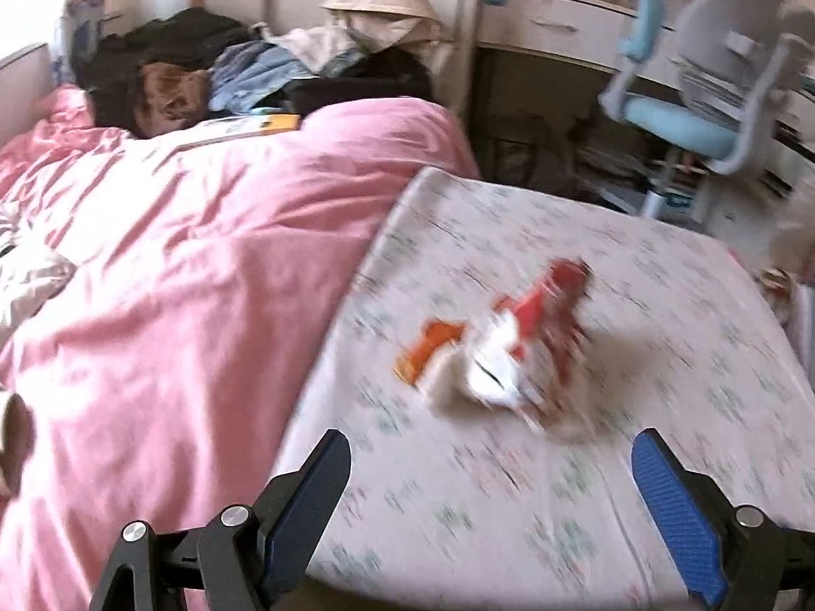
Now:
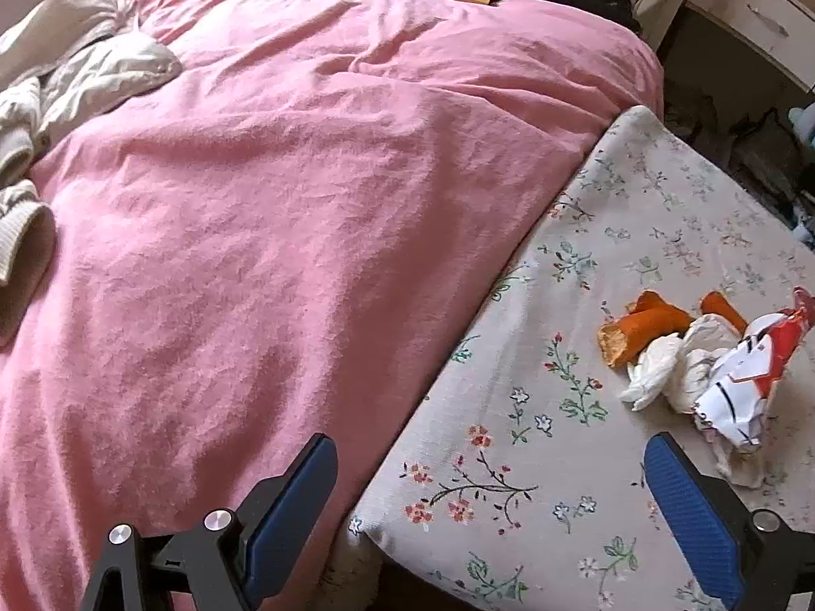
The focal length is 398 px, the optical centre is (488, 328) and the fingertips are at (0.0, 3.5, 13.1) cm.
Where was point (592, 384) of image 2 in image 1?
[399, 404]
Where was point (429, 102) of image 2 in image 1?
[239, 248]
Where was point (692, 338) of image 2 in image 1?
[472, 339]
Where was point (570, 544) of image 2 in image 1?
[406, 520]
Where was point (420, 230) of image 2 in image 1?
[248, 341]
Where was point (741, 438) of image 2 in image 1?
[517, 402]
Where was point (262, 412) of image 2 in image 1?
[182, 484]
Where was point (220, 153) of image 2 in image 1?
[117, 329]
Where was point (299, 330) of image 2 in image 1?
[191, 427]
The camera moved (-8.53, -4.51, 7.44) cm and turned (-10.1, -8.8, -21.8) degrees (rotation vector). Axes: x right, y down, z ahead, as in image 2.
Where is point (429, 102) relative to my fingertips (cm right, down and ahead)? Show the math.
In image 1: (239, 248)
Lens distortion: too large to triangulate
Estimated depth ≈ 22.5 cm
Right of the camera ≈ -3.8 cm
Down from the camera ≈ -14.5 cm
Offset = (right, down, depth) − fingertips = (-3.8, -14.5, 22.5) − (0.0, 3.5, 13.1) = (-3.8, -18.0, 9.4) cm
Would closing now pinch that exact spot? no
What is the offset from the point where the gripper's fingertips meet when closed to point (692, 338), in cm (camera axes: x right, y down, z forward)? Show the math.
In image 1: (472, 339)
Lens distortion: too large to triangulate
Estimated depth ≈ 21.3 cm
Right of the camera ≈ 12.0 cm
Down from the camera ≈ 0.6 cm
Offset = (right, down, depth) − fingertips = (12.0, 0.6, 21.3) − (0.0, 3.5, 13.1) = (12.0, -2.9, 8.2) cm
Would closing now pinch that exact spot? no
